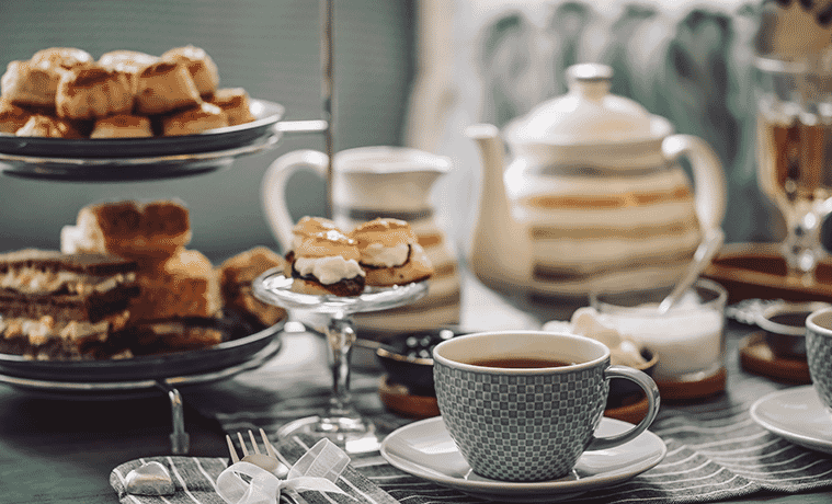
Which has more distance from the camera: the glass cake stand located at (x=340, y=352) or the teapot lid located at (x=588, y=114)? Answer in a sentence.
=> I think the teapot lid.
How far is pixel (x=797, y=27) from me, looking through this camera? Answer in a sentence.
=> The camera is 1.377 m from pixel (x=797, y=27).
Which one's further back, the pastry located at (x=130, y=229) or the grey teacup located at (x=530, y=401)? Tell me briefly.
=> The pastry.
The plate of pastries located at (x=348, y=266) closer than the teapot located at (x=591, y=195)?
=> yes
